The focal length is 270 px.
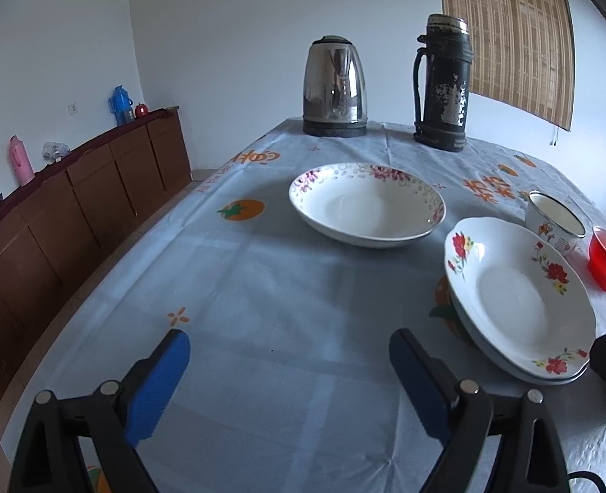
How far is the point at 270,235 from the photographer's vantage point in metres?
0.274

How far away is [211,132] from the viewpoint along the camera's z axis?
207.4cm

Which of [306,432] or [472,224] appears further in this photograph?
[472,224]

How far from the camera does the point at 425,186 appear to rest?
0.300 meters

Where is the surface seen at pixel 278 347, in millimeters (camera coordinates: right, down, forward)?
(-16, 69, 172)

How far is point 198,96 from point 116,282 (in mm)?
2235

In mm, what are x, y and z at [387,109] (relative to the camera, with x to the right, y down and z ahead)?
(595, -953, 1612)

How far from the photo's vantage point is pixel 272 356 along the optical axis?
0.167m

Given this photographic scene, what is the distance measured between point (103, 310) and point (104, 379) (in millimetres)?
76

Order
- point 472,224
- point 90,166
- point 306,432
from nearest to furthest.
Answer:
point 306,432 → point 472,224 → point 90,166

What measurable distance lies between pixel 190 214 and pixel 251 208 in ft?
0.266

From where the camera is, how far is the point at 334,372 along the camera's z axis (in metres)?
0.156

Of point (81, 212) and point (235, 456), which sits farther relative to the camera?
point (81, 212)

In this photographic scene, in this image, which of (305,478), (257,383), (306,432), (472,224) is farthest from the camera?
(472,224)

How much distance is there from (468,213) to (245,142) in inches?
81.21

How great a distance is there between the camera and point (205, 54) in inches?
63.88

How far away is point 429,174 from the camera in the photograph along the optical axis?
0.405m

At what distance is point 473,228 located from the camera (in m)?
0.217

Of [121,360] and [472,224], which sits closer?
[121,360]

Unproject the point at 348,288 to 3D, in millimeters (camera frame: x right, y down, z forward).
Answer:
(37, 34, 214)

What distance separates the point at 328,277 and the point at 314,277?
0.040ft

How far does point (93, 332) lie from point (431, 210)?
36.7 centimetres

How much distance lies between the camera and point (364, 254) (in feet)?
0.806
